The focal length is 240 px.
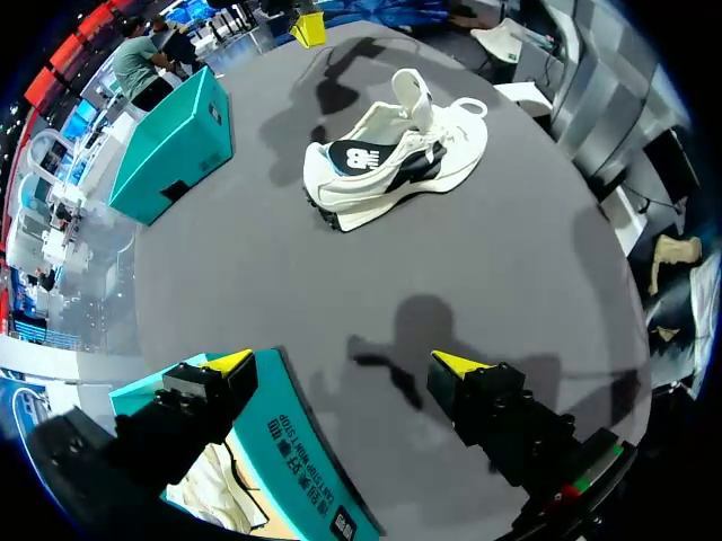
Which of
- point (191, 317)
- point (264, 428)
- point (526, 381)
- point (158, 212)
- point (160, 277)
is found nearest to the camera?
point (264, 428)

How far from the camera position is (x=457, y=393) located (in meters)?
0.078

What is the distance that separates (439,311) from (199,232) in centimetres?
43.0

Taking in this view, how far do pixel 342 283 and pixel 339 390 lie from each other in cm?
13.9

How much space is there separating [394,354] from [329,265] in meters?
0.142

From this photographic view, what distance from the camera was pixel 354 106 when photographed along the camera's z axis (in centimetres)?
39.3

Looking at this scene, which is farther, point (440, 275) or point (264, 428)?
point (440, 275)

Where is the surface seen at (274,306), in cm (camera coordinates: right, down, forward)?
(-11.0, 5.0, 31.6)

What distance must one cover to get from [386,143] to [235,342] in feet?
1.160

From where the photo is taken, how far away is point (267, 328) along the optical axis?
310mm

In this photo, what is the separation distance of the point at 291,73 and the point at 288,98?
0.152m

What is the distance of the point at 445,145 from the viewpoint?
0.259m

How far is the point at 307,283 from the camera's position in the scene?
316 mm

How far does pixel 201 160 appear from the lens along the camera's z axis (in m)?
0.377

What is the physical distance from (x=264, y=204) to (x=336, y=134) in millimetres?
178

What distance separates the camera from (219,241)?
365mm

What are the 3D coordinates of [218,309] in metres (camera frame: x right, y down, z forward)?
(-0.216, 0.063, 0.332)

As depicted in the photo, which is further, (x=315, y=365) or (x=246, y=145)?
(x=246, y=145)

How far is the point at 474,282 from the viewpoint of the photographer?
27.6 centimetres

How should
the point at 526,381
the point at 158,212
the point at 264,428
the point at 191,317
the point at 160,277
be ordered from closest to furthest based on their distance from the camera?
the point at 264,428 < the point at 526,381 < the point at 191,317 < the point at 160,277 < the point at 158,212

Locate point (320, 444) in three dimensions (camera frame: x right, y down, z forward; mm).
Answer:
(-45, 235, 256)

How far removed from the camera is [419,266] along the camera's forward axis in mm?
295

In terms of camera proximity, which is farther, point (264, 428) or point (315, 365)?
point (315, 365)
